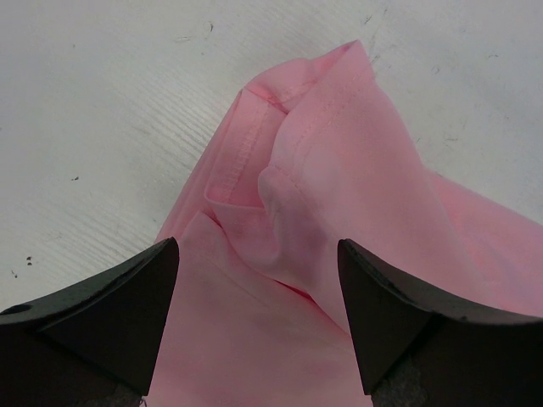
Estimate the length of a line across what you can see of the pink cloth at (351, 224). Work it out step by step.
Real size ≈ 22.7 cm
Opposite edges: (165, 224), (536, 224)
Size in pixels = 536 - 165 = 371 px
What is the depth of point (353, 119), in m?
0.189
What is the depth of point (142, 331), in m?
0.108
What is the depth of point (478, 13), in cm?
19.8
